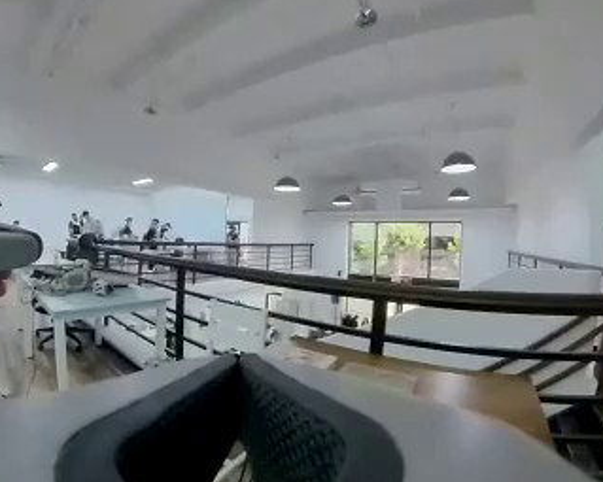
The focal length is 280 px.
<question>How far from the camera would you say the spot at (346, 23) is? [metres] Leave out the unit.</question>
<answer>3.081</answer>
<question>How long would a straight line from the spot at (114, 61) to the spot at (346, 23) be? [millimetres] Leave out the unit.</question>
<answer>3407</answer>
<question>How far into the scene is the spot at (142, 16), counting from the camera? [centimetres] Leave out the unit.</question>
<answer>246.6</answer>
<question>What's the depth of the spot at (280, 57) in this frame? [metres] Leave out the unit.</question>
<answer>3.767</answer>
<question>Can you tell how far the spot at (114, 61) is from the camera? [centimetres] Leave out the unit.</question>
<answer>318.0</answer>
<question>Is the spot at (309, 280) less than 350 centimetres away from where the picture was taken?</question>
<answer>Yes</answer>
